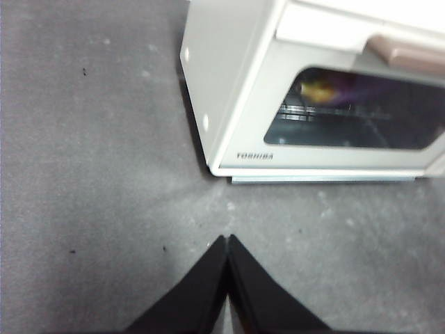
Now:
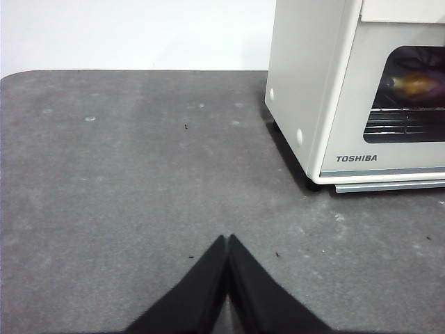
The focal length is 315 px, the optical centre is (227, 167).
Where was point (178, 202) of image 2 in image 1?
[64, 180]
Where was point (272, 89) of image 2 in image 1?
[188, 49]
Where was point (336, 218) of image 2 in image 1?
[228, 208]
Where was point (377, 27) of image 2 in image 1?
[291, 48]
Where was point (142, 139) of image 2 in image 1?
[26, 84]
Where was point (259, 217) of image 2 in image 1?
[153, 203]
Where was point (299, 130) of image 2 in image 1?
[206, 116]
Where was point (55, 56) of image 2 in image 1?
out of view
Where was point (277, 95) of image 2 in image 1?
[192, 59]
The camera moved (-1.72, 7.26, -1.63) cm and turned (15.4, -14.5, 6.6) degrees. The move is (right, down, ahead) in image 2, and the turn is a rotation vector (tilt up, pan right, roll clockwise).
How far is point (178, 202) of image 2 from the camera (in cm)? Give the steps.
Same point in image 1: (64, 180)
Lens distortion: small
With the camera's turn undone = (64, 180) rotated by (-15.4, 14.5, -6.6) degrees = (157, 277)
Disparity in y = 277 - 202 = 75 px
Pixels from centre = 277 - 167 = 110 px
Depth = (focal length × move down - pixels from centre × move ahead) / disparity = (315 × 7.26 - 110 × (-1.63)) / 75 = (2286.9 - (-179.3)) / 75 = 2466.2 / 75 = 32.9 cm
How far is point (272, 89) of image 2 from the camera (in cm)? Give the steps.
Same point in image 1: (188, 49)
Lens distortion: small
With the camera's turn undone = (188, 49) rotated by (-15.4, 14.5, -6.6) degrees = (261, 139)
Disparity in y = 139 - 89 = 50 px
Pixels from centre = 139 - 167 = -28 px
Depth = (focal length × move down - pixels from centre × move ahead) / disparity = (315 × 7.26 - (-28) × (-1.63)) / 50 = (2286.9 - 45.64) / 50 = 2241.26 / 50 = 44.8 cm
